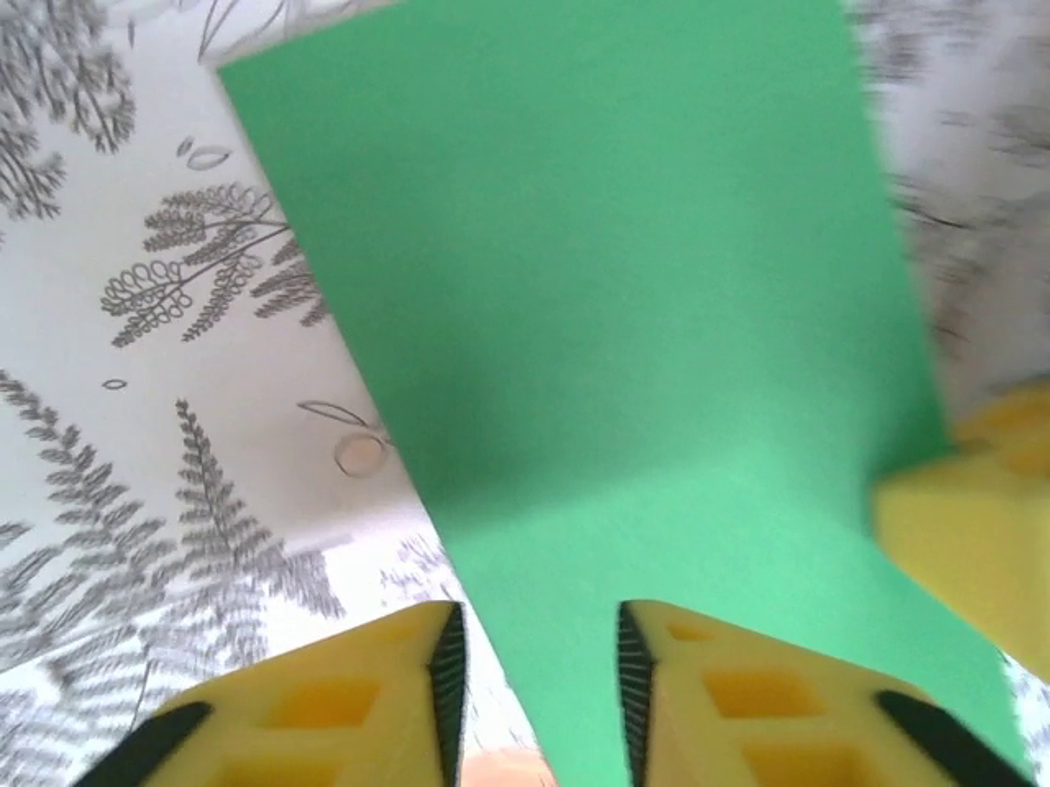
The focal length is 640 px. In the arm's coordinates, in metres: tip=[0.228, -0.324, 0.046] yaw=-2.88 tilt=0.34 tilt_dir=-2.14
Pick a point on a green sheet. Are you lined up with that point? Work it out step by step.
Green sheet: pixel (593, 225)
Spot straight below the gripper: (499, 536)
Offset right in the picture: about 0.019 m
Offset up in the picture: about 0.058 m
Picture right, in the arm's axes = (cos(yaw), sin(yaw)) = (cos(-2.88), sin(-2.88)) = (-0.966, -0.259)
Picture up, in the arm's axes = (-sin(yaw), cos(yaw)) = (0.259, -0.966)
Move = offset right * picture right + offset up * picture up = 0.019 * (-0.966, -0.259) + 0.058 * (0.259, -0.966) = (-0.003, -0.061) m
Goal = tip + move = (0.228, -0.324) + (-0.003, -0.061) = (0.225, -0.385) m
Length of the move = sqrt((-0.003)^2 + (-0.061)^2) = 0.061 m
Lined up (within 0.02 m)? 0.061 >= 0.02, so no
